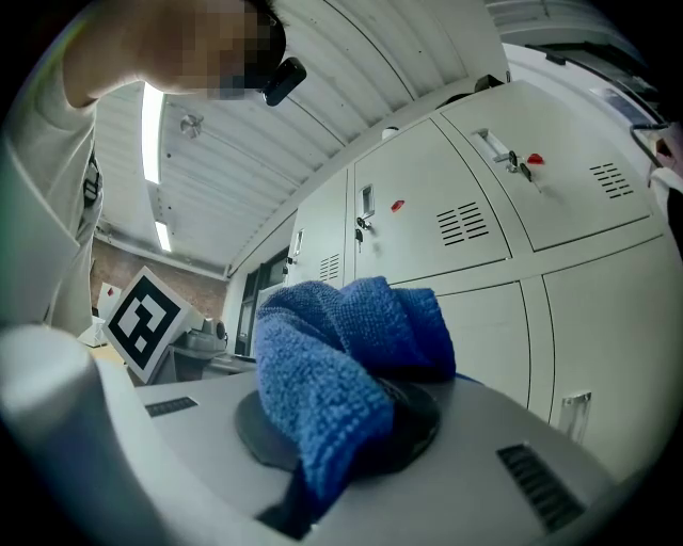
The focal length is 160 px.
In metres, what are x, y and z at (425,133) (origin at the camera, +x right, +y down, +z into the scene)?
(0.203, -0.340, 0.298)

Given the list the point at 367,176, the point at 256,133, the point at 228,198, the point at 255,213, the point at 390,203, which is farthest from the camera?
the point at 255,213

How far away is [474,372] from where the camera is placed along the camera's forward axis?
141 mm

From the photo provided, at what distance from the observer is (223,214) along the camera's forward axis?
213.6cm

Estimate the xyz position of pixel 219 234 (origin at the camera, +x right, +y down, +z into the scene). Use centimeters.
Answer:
(-230.1, -71.5, 255.2)

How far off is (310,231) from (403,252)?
0.349 m

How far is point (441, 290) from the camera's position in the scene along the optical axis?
20.3 cm

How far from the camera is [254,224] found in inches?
96.58

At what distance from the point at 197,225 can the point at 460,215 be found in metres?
3.476

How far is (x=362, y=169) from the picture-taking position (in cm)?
42.7

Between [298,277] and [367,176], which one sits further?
[298,277]

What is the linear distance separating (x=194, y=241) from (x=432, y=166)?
4.057 m

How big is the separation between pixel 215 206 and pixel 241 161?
0.980 meters

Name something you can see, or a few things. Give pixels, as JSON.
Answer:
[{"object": "cloth", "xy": [343, 342]}]

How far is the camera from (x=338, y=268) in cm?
36.5

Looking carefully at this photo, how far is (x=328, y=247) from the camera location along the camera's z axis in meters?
0.418

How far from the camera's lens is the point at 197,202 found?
179.1 centimetres

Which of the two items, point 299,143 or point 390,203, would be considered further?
point 299,143
